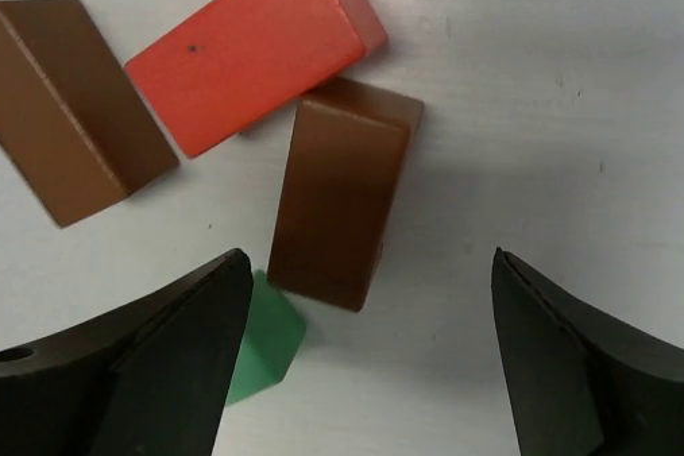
Which way should the camera turn, left or right, for the brown bar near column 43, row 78 to still be visible after whatever is at the centre of the current view has left the frame?
Answer: left
Sliding the brown bar straight sideways in the image until it meets the green block near column 274, row 332, which direction would it travel: left or right?
Answer: right
